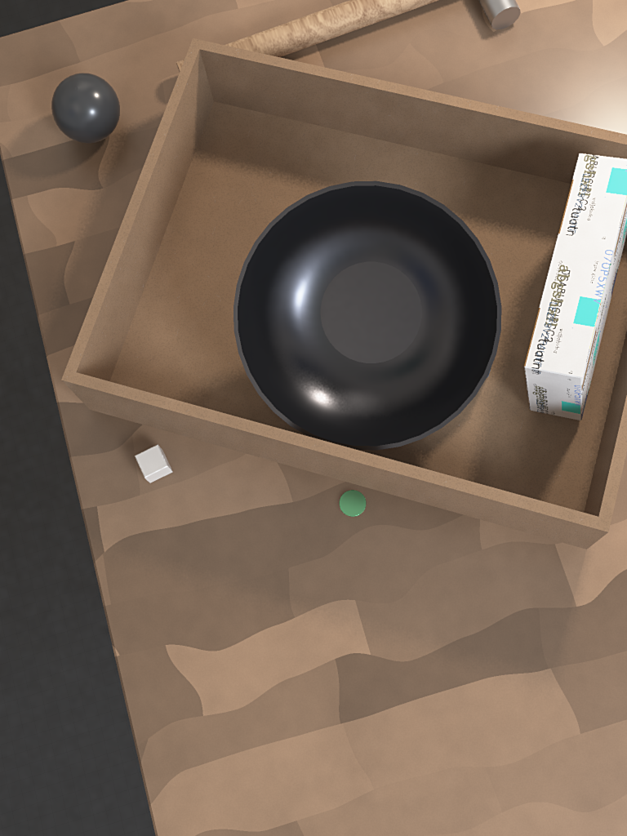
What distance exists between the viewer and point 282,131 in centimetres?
86.1

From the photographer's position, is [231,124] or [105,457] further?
[231,124]

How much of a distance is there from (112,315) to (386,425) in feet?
0.746

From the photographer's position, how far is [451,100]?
777 mm

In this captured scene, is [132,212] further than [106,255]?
No

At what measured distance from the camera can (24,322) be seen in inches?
65.44

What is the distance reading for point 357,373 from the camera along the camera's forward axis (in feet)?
2.503

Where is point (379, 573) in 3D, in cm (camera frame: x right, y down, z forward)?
(4.9, 11.6, 75.4)

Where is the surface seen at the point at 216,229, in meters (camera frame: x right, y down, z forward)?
(-0.081, -0.157, 0.839)

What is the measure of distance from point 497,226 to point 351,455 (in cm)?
25.1

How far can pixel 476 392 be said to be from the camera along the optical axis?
2.305ft

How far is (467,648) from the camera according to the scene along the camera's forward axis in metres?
0.735

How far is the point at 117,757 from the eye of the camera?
1460mm

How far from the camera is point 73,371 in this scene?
2.410 feet

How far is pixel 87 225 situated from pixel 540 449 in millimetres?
418

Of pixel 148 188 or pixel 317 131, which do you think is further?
pixel 317 131

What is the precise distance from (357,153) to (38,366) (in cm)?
93.5
